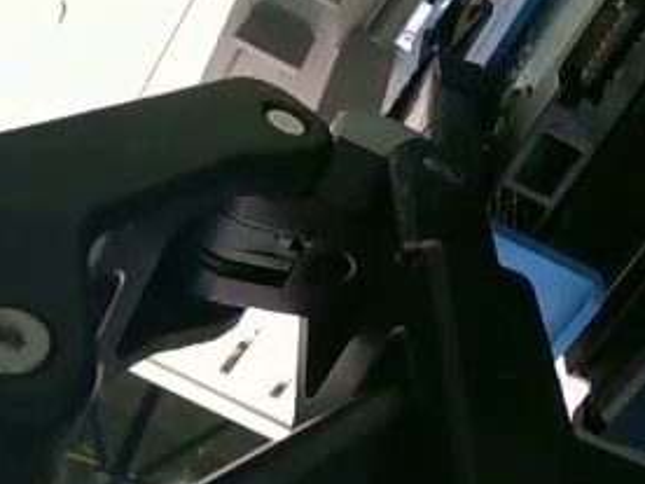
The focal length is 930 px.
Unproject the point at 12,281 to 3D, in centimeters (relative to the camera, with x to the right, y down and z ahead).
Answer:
(-2.5, 0.3, 8.0)

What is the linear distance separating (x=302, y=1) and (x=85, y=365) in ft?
1.476

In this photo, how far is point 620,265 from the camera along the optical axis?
0.129m

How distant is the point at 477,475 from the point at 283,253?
4.8 cm

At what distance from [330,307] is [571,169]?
0.125 feet

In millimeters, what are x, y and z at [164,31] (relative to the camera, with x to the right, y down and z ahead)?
(-87, -119, 539)

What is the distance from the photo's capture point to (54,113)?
1.919 feet

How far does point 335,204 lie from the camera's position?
0.115 meters

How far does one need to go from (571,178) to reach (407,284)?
0.039 m

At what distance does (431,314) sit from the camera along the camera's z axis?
91 millimetres

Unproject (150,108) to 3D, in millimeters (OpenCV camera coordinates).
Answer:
(-19, -15, 106)

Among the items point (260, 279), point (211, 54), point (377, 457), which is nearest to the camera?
point (377, 457)

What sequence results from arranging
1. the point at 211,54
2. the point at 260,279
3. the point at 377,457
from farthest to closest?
the point at 211,54 → the point at 260,279 → the point at 377,457

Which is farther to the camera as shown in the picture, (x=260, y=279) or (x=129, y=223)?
(x=260, y=279)

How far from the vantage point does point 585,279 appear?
0.126m

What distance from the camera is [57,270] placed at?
0.083 metres

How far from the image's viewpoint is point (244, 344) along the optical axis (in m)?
0.672

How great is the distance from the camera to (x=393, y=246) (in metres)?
0.109

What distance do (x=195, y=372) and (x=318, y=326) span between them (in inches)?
23.20

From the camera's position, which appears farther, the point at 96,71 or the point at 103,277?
the point at 96,71

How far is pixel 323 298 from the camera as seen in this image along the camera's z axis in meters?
0.118

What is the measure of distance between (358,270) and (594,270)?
0.035 meters
